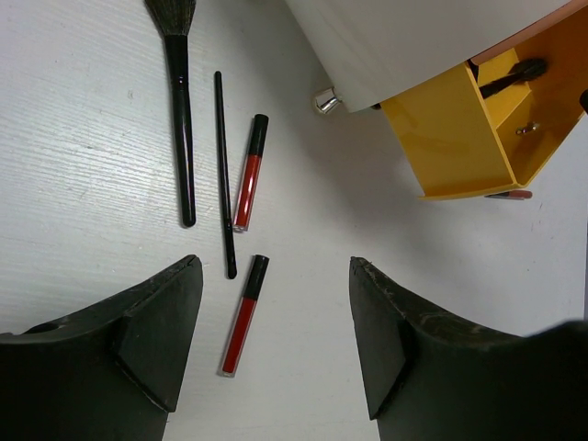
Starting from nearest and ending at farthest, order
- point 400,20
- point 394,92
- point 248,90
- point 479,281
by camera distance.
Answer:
1. point 400,20
2. point 394,92
3. point 248,90
4. point 479,281

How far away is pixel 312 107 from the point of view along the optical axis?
0.358 metres

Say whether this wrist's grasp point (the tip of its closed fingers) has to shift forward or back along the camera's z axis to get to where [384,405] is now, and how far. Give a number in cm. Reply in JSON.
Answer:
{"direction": "back", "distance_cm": 5.5}

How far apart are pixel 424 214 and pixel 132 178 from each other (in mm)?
327

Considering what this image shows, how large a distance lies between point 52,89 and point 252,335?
0.800 ft

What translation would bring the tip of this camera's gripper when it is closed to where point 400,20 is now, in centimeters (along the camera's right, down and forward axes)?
(7.1, -13.5, 5.9)

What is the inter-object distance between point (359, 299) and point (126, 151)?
0.223 m

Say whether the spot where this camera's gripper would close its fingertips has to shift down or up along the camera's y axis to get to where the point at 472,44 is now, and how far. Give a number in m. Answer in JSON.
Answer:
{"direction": "up", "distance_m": 0.113}

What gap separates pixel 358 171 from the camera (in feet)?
1.263

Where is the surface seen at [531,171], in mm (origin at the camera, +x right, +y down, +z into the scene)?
(162, -35, 236)

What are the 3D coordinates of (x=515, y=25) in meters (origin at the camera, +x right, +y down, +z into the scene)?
(0.114, -0.099, 0.178)

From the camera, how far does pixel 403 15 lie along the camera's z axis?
205 mm

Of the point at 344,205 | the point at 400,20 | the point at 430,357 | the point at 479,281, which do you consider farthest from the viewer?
the point at 479,281

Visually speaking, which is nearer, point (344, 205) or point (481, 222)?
point (344, 205)

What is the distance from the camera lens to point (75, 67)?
258 millimetres

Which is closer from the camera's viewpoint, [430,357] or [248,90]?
[430,357]

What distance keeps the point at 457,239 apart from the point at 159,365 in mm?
445

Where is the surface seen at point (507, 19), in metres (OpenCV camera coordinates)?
(0.110, -0.102, 0.178)

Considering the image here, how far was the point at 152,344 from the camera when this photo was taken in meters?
0.096

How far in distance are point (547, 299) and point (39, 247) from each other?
67.6 cm

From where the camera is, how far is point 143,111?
28.0 centimetres

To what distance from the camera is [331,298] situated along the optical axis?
0.361 metres

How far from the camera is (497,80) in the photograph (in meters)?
0.330

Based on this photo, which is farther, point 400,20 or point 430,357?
point 400,20

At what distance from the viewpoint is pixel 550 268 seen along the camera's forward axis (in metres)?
0.578

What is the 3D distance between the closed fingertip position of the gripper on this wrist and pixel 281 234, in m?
0.186

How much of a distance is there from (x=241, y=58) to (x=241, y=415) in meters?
0.314
